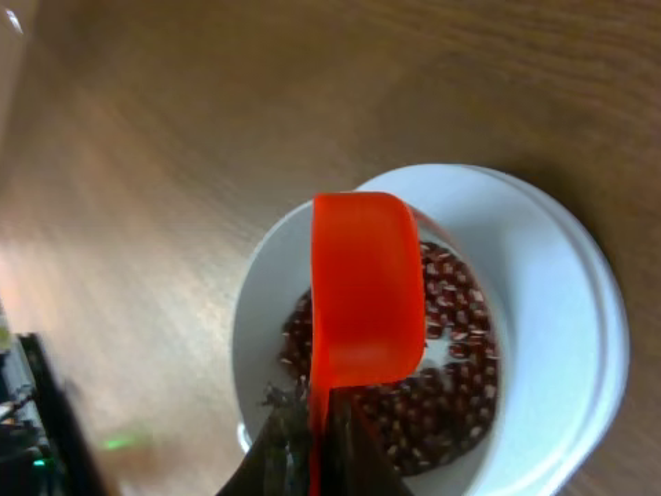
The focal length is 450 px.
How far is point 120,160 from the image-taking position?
46.8 cm

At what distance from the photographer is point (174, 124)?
15.96 inches

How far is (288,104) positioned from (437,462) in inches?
9.50

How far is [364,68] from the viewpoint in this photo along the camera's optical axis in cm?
27.3

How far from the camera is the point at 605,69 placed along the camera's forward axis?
7.51 inches

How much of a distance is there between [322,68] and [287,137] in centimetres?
5.1

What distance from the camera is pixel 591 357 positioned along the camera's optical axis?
0.506ft

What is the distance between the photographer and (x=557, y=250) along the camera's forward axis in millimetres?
162

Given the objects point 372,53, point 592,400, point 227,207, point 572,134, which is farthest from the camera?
point 227,207

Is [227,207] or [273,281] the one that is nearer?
[273,281]

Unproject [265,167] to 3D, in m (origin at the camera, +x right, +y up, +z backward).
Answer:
(-0.047, 0.058, -0.322)

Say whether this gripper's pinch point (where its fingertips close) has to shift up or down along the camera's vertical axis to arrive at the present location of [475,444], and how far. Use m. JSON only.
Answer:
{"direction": "down", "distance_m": 0.038}

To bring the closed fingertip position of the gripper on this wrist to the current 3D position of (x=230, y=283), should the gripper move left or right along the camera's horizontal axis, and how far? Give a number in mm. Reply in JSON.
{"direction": "left", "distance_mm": 74}

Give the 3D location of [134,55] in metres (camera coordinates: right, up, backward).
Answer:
(-0.209, 0.204, -0.469)

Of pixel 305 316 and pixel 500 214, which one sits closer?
pixel 500 214

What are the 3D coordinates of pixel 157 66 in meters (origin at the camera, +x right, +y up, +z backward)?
(-0.170, 0.178, -0.435)

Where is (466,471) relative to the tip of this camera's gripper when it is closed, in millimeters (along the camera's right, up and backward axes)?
(49, -44, -62)

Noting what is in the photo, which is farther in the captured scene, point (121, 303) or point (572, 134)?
point (121, 303)

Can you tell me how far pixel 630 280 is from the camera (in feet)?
0.59

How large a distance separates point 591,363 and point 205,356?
27.3 centimetres

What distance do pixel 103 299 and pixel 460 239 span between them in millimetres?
412

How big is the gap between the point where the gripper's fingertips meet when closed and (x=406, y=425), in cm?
10.0

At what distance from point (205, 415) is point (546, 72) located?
317 mm

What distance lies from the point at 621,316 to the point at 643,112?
0.08 metres

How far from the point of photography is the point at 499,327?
162 mm

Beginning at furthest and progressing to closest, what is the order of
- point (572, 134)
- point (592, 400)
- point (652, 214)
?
point (572, 134), point (652, 214), point (592, 400)

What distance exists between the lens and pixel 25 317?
61.8cm
